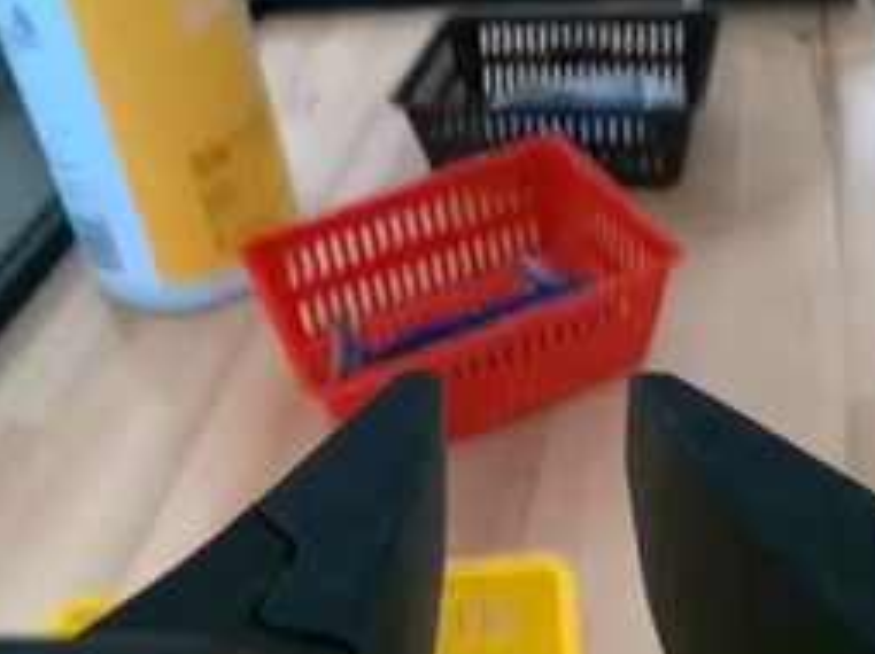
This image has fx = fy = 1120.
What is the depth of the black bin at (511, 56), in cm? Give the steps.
True size ≈ 16.4 cm
Opposite edges: (394, 98), (701, 98)
Size in the image = 701 − 394 = 307 px
Depth = focal length × true size / size in the image = 1120 × 16.4 / 307 = 59.8 cm
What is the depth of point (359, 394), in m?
0.39
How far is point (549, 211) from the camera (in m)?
0.51
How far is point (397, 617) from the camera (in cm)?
7.5
